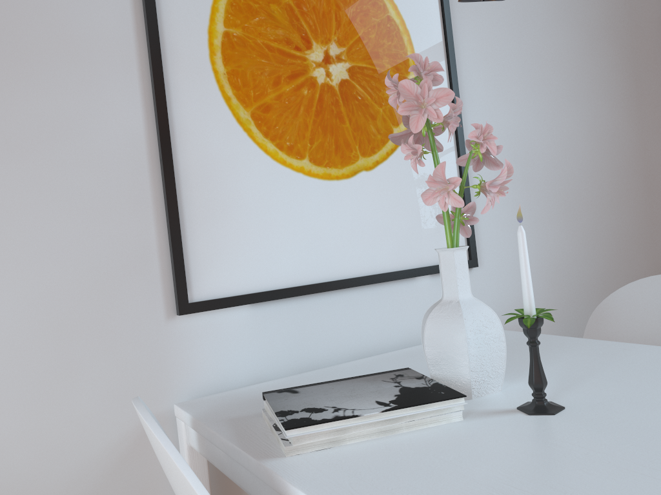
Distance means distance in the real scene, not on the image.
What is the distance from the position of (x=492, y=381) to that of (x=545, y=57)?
1.17m

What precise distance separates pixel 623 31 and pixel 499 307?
1.08m

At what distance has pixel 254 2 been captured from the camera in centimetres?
123

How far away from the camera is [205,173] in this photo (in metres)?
1.15

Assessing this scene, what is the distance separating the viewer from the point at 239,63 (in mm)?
1201

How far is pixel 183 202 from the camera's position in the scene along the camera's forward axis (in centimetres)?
112

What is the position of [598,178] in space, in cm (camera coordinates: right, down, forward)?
(90, -20, 180)

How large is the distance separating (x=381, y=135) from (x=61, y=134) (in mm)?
708

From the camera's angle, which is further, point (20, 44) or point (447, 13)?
point (447, 13)

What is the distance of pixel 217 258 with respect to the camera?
115 centimetres

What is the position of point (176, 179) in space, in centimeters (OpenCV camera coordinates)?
(-27, -12, 112)

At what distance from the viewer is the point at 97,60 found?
107cm

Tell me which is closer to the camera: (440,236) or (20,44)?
(20,44)

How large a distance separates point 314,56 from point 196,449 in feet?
2.83

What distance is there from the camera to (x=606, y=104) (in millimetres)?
1837

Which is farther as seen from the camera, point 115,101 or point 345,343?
point 345,343

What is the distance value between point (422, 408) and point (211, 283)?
1.73ft

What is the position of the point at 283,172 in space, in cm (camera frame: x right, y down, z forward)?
(-6, -15, 124)

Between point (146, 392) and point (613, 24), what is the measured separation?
183 centimetres

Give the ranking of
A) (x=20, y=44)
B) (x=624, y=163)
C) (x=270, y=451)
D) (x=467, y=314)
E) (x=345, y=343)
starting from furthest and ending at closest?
(x=624, y=163)
(x=345, y=343)
(x=20, y=44)
(x=467, y=314)
(x=270, y=451)

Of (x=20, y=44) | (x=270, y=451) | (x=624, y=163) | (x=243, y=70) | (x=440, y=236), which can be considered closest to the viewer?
(x=270, y=451)

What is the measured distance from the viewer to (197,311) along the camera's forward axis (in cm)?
112

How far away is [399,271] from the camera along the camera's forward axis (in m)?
1.37
